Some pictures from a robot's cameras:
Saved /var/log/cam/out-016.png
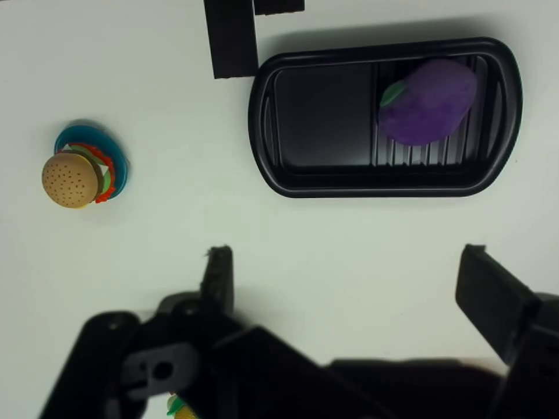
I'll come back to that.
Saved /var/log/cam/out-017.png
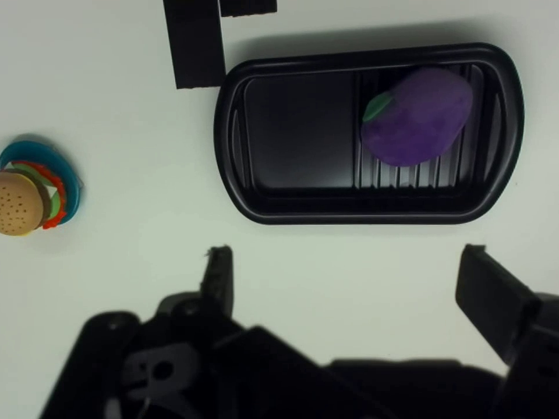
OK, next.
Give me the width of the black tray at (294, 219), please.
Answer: 15.5cm
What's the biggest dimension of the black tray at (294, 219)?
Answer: 26.0cm
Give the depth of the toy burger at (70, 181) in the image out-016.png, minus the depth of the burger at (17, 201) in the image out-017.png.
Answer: 6.7cm
